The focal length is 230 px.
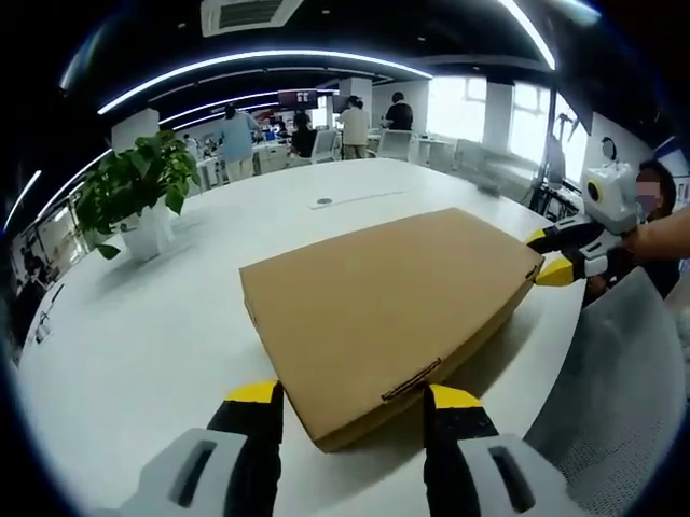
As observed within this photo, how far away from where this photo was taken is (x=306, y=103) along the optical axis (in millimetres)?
2424

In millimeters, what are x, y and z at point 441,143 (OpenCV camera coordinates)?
(1750, -2829, 3796)

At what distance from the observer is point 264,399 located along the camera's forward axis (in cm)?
8.7

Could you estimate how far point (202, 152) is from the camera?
11.799 ft

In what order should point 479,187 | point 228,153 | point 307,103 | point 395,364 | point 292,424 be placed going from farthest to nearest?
point 307,103 → point 228,153 → point 479,187 → point 292,424 → point 395,364

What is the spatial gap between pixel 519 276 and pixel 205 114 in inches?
281.63

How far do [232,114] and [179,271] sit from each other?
2.570m

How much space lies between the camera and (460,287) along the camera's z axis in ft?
0.509

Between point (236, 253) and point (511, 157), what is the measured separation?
4.767 metres

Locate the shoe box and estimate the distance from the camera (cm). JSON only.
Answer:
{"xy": [394, 303], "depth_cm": 14.3}

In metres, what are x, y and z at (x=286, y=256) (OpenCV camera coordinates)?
(-0.058, -0.021, 0.182)

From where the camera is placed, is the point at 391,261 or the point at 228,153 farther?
the point at 228,153

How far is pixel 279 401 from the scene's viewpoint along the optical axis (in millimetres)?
94

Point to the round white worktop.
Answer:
(162, 323)

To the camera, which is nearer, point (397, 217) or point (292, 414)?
point (292, 414)

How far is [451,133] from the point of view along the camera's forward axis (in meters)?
3.867

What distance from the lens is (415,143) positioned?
3.558 m

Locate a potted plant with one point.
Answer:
(140, 199)

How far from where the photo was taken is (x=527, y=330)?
0.235 metres

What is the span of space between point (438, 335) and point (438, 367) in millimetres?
20
